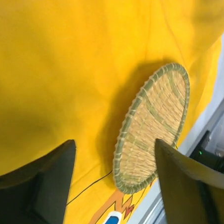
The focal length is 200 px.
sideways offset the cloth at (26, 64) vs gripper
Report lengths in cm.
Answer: Should be 5.1 cm left.
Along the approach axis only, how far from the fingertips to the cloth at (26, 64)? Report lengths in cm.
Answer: About 1.3 cm.
